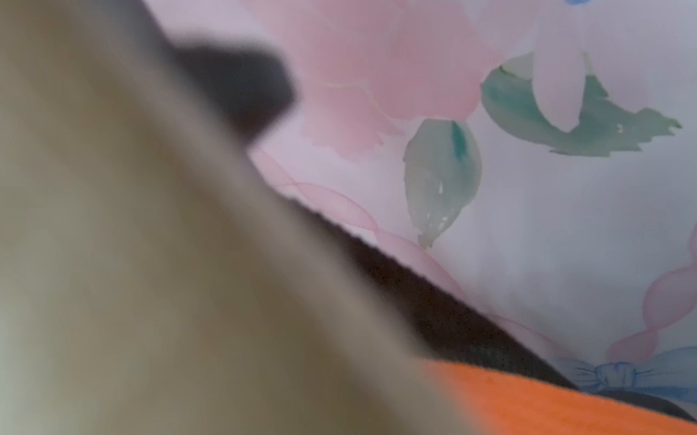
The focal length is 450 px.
- Which is nearer to us in this shot, the point at (588, 212) or the point at (667, 1)?
= point at (667, 1)
- Give me the depth of the point at (666, 15). Use cm. No need to be exact. Number only.
= 17
- How much distance lies between the point at (667, 1) and the point at (465, 228), point to point, in cm? No need to be exact. Number only.
= 15
- In terms of distance to the camera, which is greater: the point at (438, 240) or the point at (549, 231)?
= point at (438, 240)
